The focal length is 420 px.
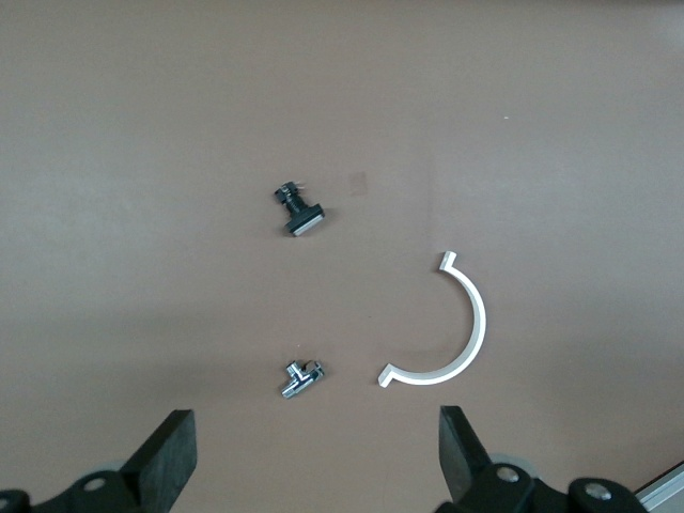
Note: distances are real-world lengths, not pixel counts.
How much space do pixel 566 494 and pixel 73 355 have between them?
593 millimetres

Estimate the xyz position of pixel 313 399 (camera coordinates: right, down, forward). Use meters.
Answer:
(-0.042, 0.182, 0.544)

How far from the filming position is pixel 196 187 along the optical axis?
1.733 feet

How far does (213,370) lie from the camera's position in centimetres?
53.8

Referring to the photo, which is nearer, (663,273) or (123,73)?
(123,73)

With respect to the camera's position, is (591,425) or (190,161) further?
(591,425)

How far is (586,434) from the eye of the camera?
0.562 m

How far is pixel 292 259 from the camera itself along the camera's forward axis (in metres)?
0.537

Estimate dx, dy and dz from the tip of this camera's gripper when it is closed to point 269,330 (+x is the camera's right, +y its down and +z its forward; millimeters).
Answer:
(-88, 28, 374)

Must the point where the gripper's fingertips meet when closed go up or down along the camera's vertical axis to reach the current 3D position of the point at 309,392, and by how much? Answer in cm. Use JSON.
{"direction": "down", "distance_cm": 11.1}

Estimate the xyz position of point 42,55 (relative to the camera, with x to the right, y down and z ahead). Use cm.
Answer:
(-37.9, -25.8, 51.4)

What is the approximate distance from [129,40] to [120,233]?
0.245 m

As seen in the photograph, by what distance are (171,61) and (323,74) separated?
19.3cm

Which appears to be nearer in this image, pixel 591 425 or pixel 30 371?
pixel 30 371

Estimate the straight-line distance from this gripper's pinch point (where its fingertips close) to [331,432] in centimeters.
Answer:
41.7

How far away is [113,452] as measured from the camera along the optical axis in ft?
1.758

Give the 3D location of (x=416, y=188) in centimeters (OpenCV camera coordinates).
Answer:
(9.2, -9.5, 54.0)

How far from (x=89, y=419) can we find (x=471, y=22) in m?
0.717

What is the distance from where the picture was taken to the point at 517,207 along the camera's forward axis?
54.7cm

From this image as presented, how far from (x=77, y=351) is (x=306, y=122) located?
0.417 m

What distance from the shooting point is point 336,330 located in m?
0.542

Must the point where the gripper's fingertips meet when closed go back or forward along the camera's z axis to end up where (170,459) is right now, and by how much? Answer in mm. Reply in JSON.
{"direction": "back", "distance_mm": 35}

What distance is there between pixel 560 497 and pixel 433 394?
0.469 meters

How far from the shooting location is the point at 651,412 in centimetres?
56.4

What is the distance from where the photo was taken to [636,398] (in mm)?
563
